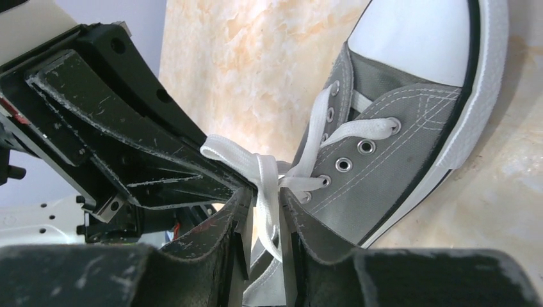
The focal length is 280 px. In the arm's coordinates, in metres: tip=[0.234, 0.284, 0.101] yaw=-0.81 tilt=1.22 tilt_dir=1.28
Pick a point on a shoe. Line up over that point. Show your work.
Shoe: pixel (406, 99)
Spot straight below the gripper: (270, 193)
Offset right in the picture ≈ 0.058 m
Offset up in the picture ≈ 0.046 m
Picture right, in the arm's axes = (cos(yaw), sin(yaw)) = (cos(-0.81), sin(-0.81)) = (0.689, -0.724)
Picture up, in the arm's axes = (-sin(yaw), cos(yaw)) = (0.724, 0.689)
Move = offset right × picture right + offset up × picture up = 0.058 × (0.689, -0.724) + 0.046 × (0.724, 0.689) = (0.073, -0.010) m
New position = tip + move = (0.234, 0.284) + (0.073, -0.010) = (0.307, 0.274) m
Distance to move = √(0.073² + (-0.010)²) = 0.074 m
Lined up to begin with (within 0.02 m)? 0.074 ≥ 0.02, so no
